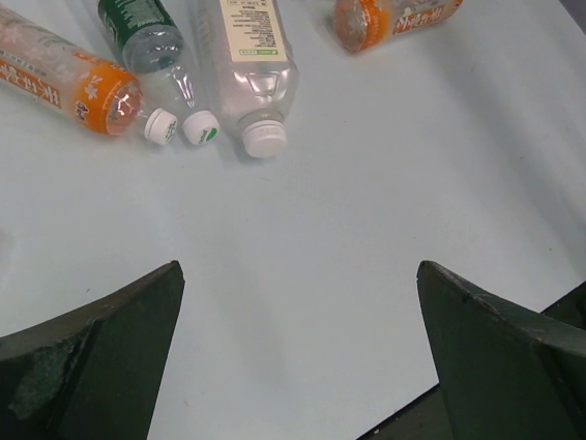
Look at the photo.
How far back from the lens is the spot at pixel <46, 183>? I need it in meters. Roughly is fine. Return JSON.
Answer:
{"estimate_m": 0.36}
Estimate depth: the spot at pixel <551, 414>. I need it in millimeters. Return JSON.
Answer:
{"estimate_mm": 64}
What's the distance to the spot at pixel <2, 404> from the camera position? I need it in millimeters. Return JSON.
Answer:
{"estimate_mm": 66}
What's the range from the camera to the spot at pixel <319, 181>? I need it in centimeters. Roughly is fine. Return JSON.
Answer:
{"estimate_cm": 42}
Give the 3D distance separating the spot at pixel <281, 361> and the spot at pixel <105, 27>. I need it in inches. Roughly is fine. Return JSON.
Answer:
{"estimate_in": 14}
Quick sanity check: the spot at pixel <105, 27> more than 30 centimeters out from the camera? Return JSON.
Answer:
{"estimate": true}
